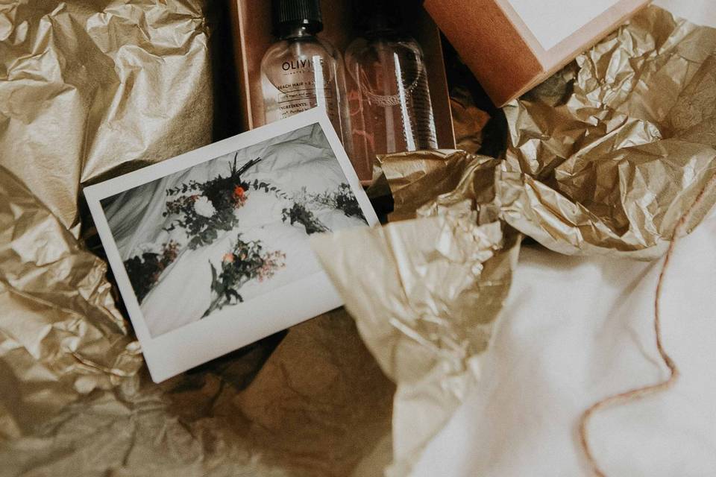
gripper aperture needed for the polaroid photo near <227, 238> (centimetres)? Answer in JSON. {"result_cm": 11.4}
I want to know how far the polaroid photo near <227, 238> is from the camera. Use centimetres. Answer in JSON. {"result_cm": 28.2}
